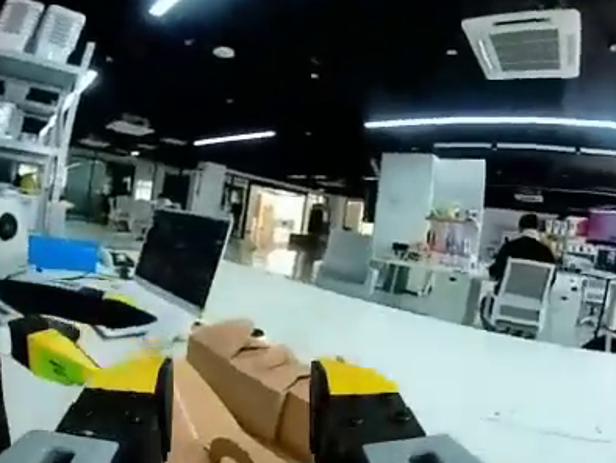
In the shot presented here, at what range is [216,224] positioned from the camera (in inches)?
30.26

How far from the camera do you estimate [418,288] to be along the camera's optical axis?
513.5cm

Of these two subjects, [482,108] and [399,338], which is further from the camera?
[482,108]

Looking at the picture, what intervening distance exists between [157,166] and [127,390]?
566.8 cm

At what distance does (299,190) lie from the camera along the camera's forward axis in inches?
213.25

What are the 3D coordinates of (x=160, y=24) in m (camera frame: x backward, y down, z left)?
(-2.399, -1.945, 1.298)

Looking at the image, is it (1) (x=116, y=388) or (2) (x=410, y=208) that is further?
(2) (x=410, y=208)

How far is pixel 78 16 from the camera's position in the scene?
147.3 centimetres

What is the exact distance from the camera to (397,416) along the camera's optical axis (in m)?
0.07

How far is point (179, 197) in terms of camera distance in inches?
202.11

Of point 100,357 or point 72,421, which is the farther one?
point 100,357

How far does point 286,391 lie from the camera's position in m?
0.35

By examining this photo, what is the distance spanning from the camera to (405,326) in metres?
0.99

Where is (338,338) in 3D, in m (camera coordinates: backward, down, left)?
(-0.803, 0.269, -0.084)

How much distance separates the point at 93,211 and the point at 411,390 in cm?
580.6

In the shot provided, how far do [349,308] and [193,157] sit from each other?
15.597ft

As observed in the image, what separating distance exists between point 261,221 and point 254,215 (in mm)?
166
